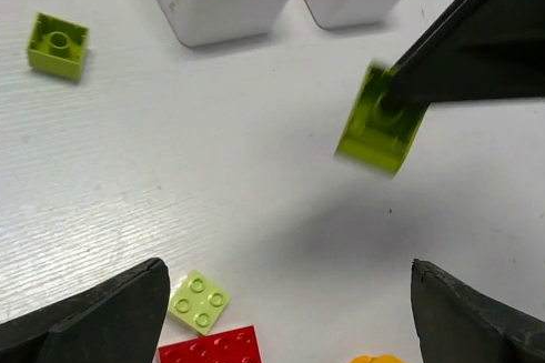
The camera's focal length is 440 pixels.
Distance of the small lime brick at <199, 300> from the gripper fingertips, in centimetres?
15.3

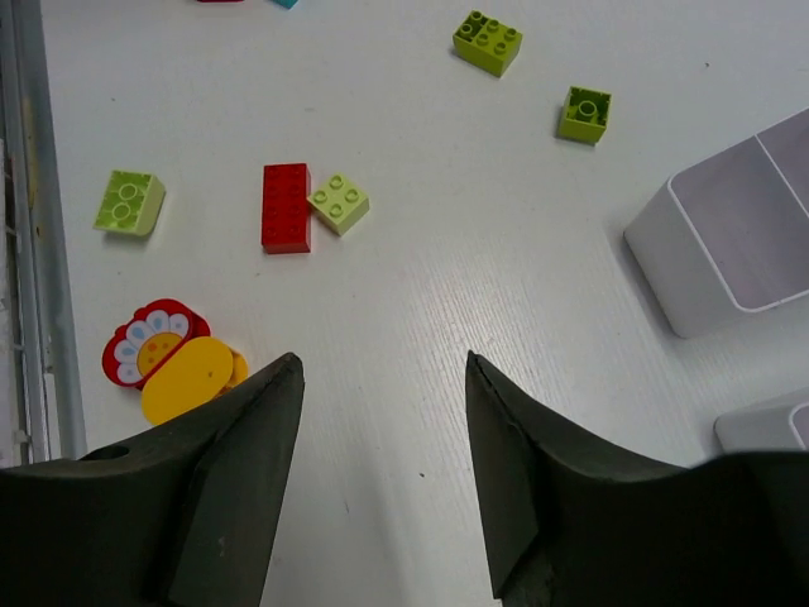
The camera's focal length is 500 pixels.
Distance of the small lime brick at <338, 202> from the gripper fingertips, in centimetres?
22.4

